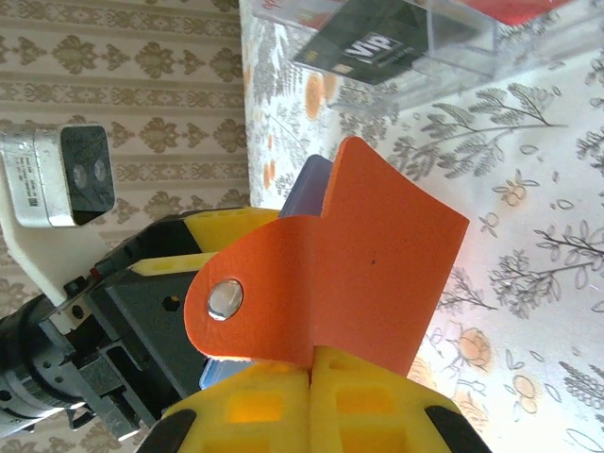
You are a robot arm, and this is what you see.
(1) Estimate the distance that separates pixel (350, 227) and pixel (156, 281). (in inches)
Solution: 2.7 inches
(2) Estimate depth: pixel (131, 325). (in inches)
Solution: 5.1 inches
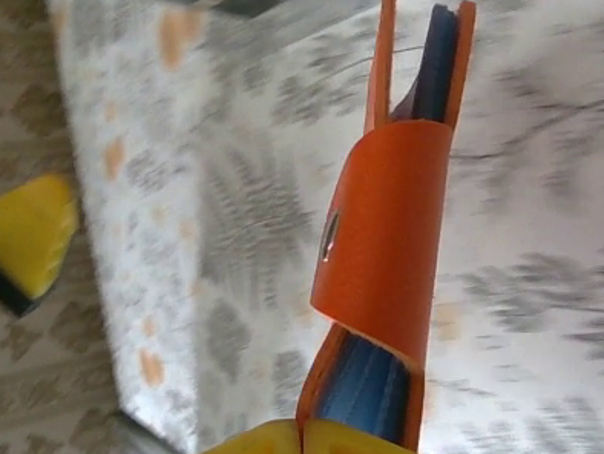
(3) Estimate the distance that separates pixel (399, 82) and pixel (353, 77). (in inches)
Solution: 1.1 inches
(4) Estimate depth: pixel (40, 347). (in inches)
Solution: 29.3 inches
